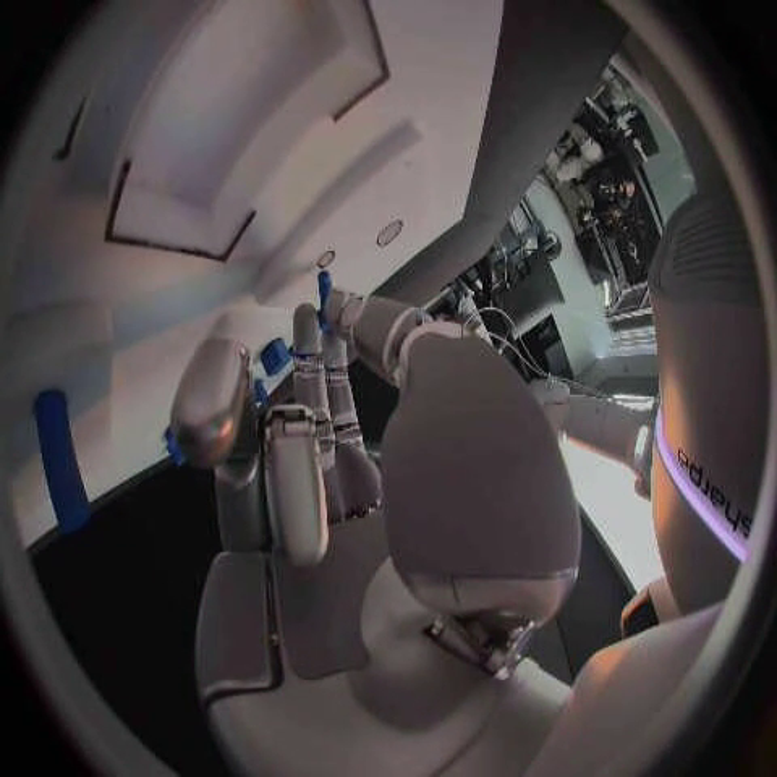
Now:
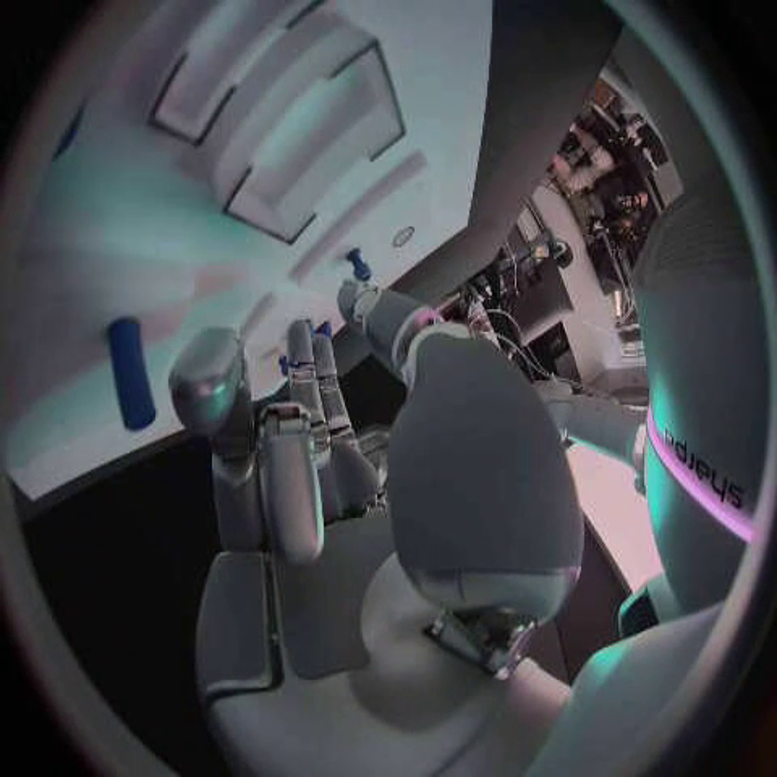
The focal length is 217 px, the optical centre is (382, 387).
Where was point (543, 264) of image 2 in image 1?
[533, 256]
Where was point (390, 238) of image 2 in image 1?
[375, 235]
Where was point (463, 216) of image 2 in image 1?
[459, 207]
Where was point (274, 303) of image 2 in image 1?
[233, 326]
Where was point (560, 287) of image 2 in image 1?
[551, 279]
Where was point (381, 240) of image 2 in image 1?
[363, 237]
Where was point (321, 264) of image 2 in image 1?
[286, 274]
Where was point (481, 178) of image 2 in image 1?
[481, 163]
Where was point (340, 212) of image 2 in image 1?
[305, 205]
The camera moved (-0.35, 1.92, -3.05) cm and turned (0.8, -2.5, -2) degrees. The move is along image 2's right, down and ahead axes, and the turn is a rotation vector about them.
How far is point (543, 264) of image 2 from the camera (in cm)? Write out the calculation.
Same point in image 1: (533, 256)
Lens distortion: too large to triangulate
Estimated depth ≈ 118.7 cm
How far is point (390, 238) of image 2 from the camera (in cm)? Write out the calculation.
Same point in image 1: (375, 235)
Lens distortion: too large to triangulate
Estimated depth ≈ 16.3 cm
